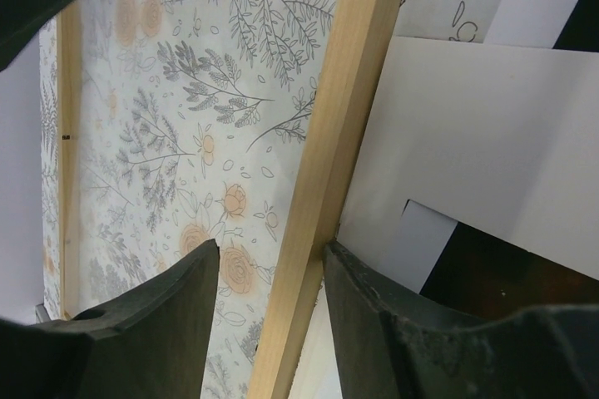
> Say whether the wooden frame bar at 365,17 is less than 20 centimeters from the pincer tips. Answer in JSON.
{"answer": true}
